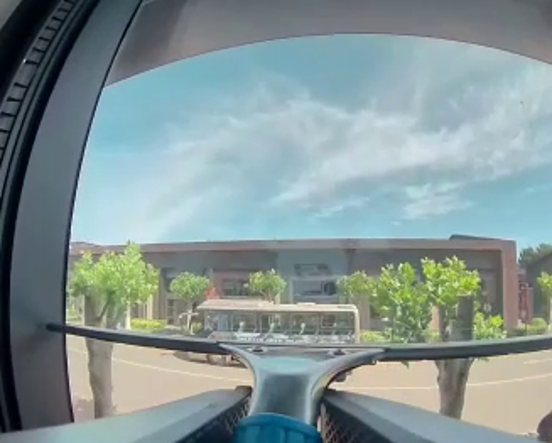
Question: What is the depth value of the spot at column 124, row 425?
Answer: 2.1 in

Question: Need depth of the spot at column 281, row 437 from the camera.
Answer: 2.7 in

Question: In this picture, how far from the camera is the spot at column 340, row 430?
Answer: 2.8 in

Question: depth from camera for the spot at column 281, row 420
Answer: 2.9 in

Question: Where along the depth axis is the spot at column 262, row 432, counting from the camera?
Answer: 2.7 in

